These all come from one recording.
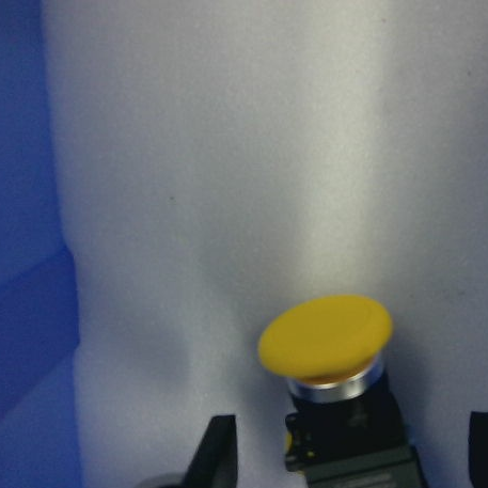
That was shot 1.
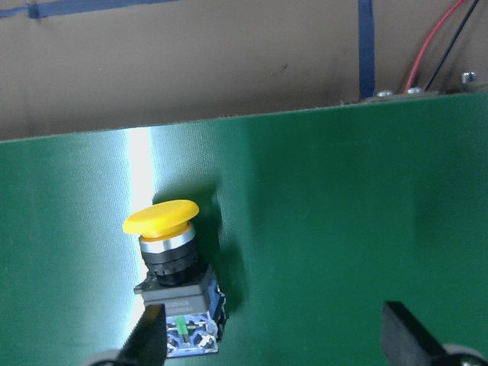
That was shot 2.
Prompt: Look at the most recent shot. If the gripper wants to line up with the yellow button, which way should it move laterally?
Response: Left.

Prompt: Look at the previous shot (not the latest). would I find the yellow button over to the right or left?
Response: Right.

